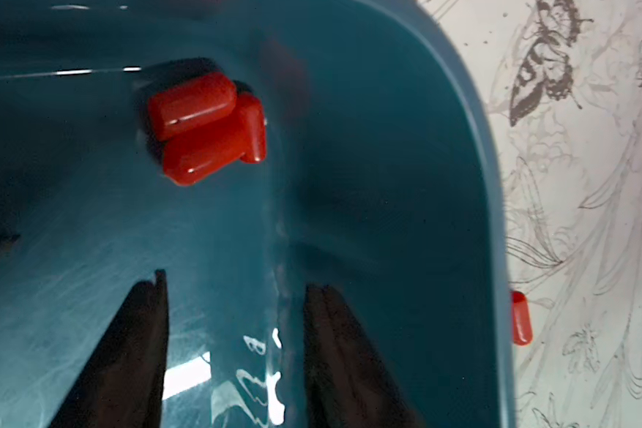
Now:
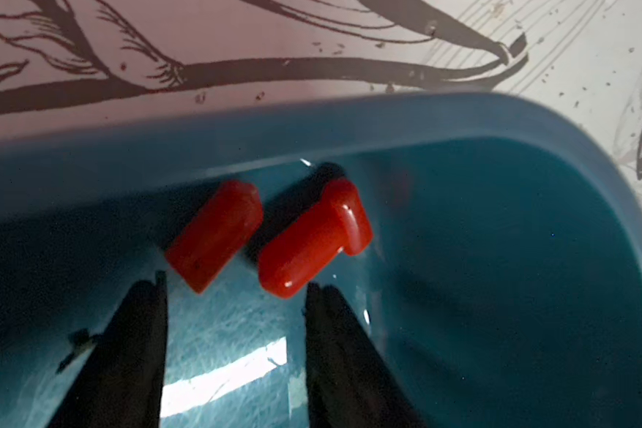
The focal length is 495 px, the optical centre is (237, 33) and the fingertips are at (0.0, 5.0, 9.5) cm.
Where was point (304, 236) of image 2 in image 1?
[209, 136]
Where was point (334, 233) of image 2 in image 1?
[236, 134]
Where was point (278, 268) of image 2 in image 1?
[181, 157]
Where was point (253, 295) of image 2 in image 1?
[166, 205]
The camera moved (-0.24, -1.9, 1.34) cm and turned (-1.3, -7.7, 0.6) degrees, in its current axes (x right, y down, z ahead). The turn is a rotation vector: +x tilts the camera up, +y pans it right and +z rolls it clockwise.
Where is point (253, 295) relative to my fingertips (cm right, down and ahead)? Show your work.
Match in image 1: (166, 205)
Lens distortion: small
With the camera's turn undone = (166, 205) rotated by (1.3, 7.7, -0.6) degrees = (235, 191)
Parallax in y = 191 - 295 = -104 px
Pixels from centre = 191 - 33 = 158 px
Depth = (focal length × move down - pixels from centre × move ahead) / parallax = (495 × (-1.9) - 158 × 1.34) / (-104) = (-940.5 - 211.72) / (-104) = -1152.22 / (-104) = 11.1 cm
Right of the camera ≈ 0.4 cm
Down from the camera ≈ 5.5 cm
From the fingertips = (right, down, depth) - fingertips = (0.4, 5.5, 11.1) - (0.0, 5.0, 9.5) = (0.4, 0.5, 1.6) cm
Between the fingers? maybe
